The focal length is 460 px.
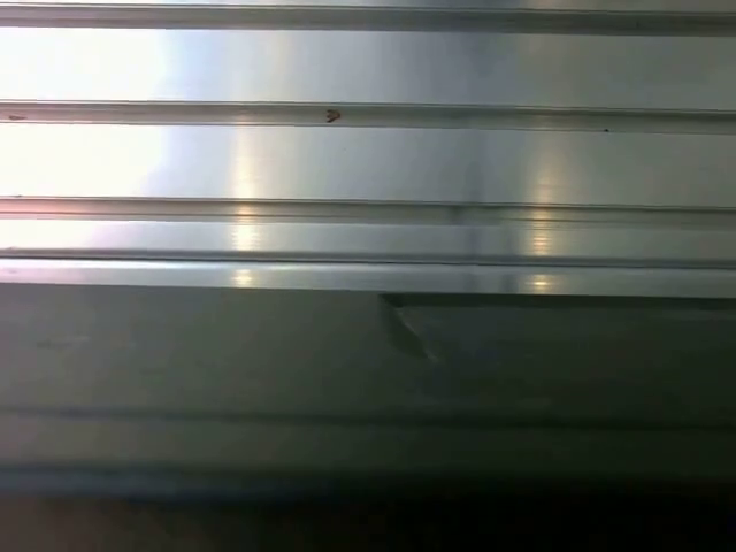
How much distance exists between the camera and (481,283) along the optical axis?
0.664 ft

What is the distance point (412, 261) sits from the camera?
0.203 meters

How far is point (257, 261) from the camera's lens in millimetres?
204

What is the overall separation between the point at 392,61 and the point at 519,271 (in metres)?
0.105

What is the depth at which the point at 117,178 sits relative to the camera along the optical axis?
7.72 inches

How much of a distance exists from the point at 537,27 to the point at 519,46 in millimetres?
11

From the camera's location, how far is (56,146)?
19.5cm

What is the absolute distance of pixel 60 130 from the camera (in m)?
0.194

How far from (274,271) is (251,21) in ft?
0.345

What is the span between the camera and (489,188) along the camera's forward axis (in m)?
0.197

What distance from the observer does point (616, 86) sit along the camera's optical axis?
7.42 inches

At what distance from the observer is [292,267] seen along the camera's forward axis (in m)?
0.203

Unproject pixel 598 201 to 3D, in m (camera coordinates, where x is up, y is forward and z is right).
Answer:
(0.035, 0.198, 0.102)

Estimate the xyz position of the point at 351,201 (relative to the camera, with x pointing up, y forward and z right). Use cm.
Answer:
(3.4, 19.9, -0.6)

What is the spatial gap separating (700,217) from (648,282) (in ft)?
0.120

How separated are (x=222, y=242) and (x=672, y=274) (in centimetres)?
20.1

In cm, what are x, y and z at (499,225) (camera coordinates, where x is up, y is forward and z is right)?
(2.5, 20.3, 6.0)

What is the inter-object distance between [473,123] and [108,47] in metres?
0.156
